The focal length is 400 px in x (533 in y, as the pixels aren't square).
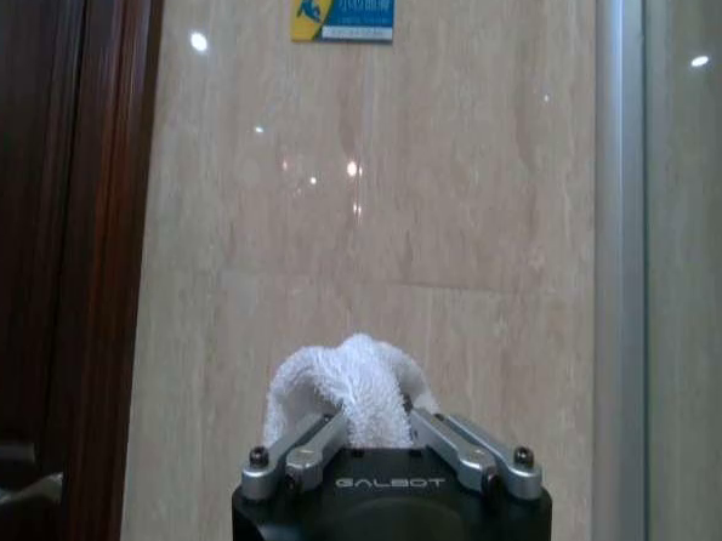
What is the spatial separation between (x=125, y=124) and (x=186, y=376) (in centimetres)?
23.4

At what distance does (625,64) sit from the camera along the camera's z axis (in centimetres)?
42.3

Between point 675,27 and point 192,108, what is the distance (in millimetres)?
535

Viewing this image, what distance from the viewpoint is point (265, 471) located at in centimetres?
12.0

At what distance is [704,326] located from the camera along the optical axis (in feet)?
1.198

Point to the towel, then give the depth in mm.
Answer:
(347, 391), 155 mm

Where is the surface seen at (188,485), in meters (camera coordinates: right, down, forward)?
(-0.199, 0.186, 0.450)

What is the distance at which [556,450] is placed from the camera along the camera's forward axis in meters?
0.408

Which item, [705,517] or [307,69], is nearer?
[705,517]

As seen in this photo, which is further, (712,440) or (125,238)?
(125,238)

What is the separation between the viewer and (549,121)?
43.2 cm

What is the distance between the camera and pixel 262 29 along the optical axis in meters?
0.473

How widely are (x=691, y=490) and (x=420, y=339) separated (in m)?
0.266

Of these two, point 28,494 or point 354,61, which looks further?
point 28,494

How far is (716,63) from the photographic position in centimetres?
38.1

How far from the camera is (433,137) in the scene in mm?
445

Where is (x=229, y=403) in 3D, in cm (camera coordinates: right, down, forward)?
(-15.1, 11.5, 45.1)

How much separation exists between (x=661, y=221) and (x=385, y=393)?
391 millimetres
